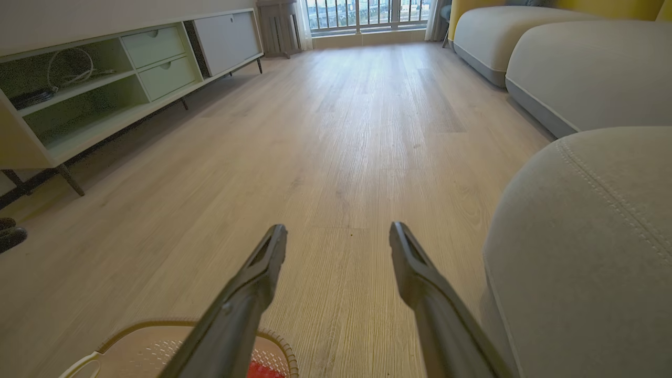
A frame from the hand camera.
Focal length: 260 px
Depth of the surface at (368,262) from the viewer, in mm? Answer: 595 mm
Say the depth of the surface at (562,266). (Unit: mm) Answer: 253 mm
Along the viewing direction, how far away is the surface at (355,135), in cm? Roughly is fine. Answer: 115 cm
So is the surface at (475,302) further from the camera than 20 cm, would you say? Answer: yes
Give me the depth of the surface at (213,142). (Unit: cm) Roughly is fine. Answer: 126 cm
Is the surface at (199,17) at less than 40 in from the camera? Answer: no
